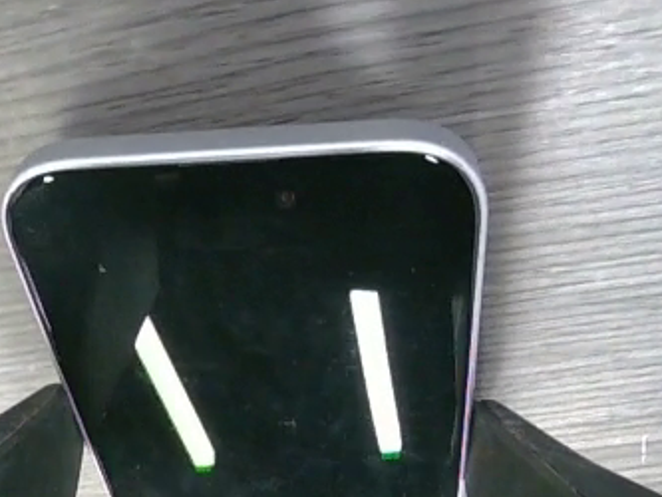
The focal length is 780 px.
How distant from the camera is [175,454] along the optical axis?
0.14 m

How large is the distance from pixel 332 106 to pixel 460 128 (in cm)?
2.0

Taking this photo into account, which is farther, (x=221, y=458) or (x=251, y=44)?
(x=221, y=458)

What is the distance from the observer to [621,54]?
0.384 feet

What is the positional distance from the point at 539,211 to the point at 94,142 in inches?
2.81

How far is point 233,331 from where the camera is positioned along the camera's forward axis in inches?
4.90

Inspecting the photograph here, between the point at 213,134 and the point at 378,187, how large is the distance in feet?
0.08

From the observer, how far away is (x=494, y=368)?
5.83 inches

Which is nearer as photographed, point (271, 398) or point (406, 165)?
point (406, 165)

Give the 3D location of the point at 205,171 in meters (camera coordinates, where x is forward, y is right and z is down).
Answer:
(0.109, -0.018, -0.011)

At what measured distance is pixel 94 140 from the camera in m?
0.11

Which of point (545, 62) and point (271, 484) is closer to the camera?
point (545, 62)

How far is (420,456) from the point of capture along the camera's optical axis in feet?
0.46

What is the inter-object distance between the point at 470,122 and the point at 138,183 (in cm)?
5.1

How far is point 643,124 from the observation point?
0.12m

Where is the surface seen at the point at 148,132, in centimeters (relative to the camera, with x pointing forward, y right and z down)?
(12.3, -2.9, -1.8)

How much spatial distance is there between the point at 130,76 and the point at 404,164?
0.04 metres

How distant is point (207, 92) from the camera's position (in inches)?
4.71

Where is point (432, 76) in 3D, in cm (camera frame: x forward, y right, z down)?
(11.9, 1.5, -2.5)

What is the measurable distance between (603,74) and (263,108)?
0.05m

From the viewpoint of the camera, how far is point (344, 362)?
0.13m
